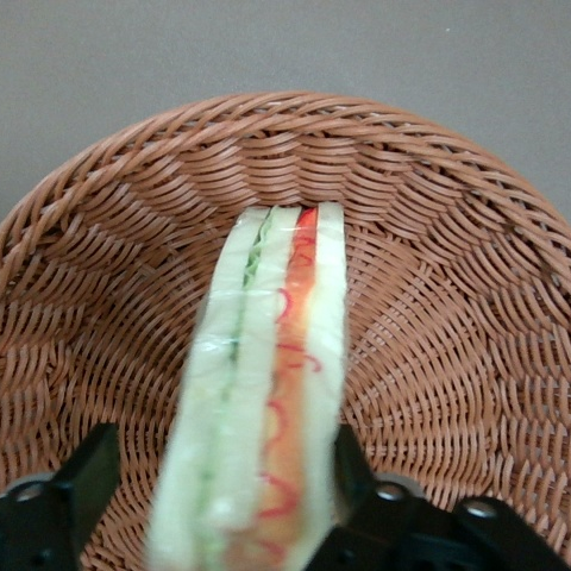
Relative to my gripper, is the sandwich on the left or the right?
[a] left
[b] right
[b]

